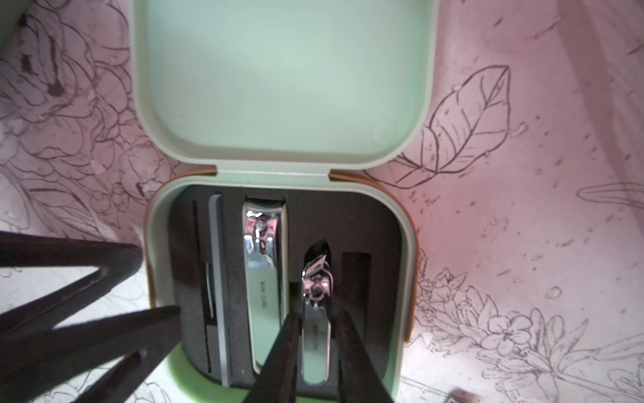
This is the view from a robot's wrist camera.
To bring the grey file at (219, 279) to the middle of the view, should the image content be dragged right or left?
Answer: Right.
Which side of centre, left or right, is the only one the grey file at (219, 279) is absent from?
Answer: Right.
